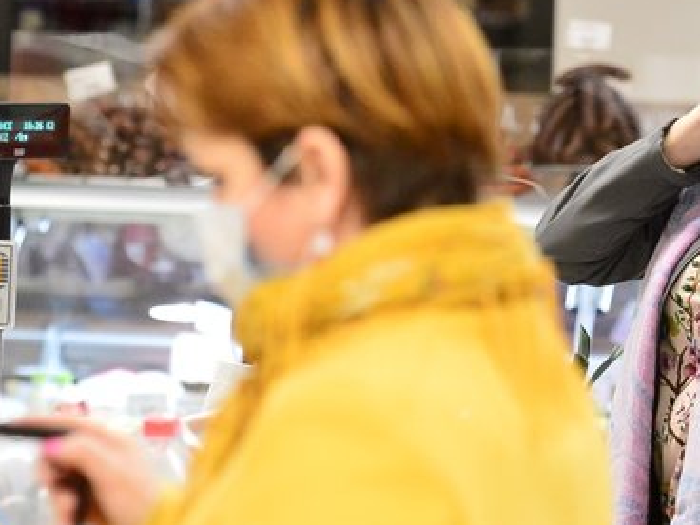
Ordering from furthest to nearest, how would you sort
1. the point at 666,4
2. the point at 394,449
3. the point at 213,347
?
the point at 666,4, the point at 213,347, the point at 394,449

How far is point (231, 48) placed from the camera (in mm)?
2915

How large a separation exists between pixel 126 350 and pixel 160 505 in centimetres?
667

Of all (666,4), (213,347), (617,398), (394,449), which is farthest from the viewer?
(666,4)

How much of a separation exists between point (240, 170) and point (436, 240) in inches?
5.5

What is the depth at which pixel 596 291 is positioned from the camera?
8760mm

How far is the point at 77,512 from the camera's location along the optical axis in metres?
3.32

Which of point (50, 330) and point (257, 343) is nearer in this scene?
point (257, 343)

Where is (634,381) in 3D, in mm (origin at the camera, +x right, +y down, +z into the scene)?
(371, 155, 5769)

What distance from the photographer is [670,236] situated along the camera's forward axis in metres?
5.86

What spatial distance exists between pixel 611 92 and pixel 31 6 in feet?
14.1

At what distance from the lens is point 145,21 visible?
47.2 ft

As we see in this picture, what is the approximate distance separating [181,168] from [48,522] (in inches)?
213

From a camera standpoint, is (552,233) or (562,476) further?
(552,233)

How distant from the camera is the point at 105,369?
9832 millimetres

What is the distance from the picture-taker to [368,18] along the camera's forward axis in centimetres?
293

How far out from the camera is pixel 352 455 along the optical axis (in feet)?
8.92

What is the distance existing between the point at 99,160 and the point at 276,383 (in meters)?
7.21

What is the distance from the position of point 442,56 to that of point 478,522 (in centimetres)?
36

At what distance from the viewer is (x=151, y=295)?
393 inches

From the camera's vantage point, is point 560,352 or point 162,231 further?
point 162,231

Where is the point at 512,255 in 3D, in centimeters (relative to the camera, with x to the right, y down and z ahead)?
(11, 0, 301)

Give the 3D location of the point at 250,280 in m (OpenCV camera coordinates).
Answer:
(-0.07, 0.01, 3.08)
